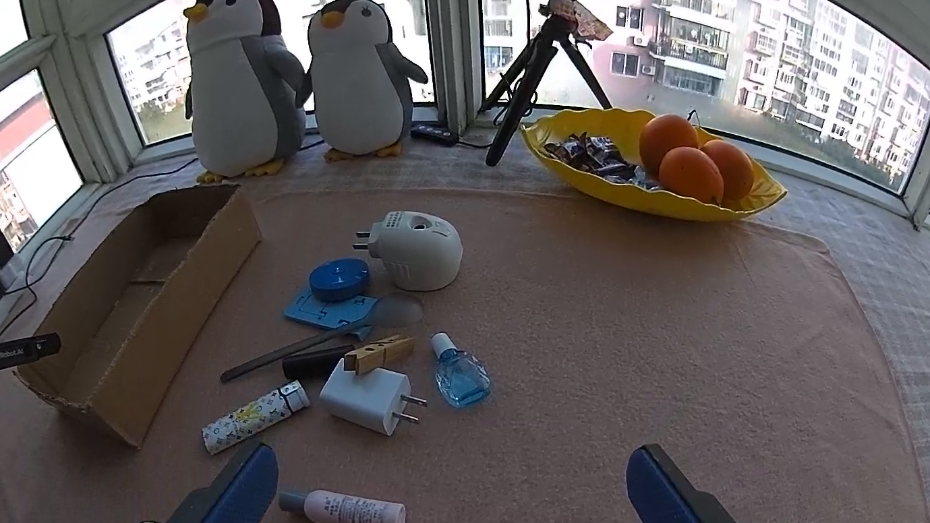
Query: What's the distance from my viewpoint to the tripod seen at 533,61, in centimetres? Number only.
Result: 38.8
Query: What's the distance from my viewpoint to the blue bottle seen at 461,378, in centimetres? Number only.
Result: 26.1
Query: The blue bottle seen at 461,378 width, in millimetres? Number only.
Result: 29
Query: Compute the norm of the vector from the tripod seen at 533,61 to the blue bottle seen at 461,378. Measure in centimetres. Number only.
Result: 35.9
